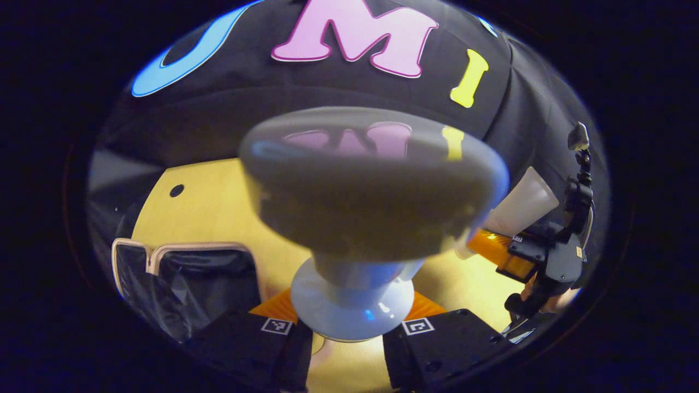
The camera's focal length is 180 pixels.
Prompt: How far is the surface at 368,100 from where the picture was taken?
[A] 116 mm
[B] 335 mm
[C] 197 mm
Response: B

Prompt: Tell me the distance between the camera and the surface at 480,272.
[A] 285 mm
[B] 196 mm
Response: A

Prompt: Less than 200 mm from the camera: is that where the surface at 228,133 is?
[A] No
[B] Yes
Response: A

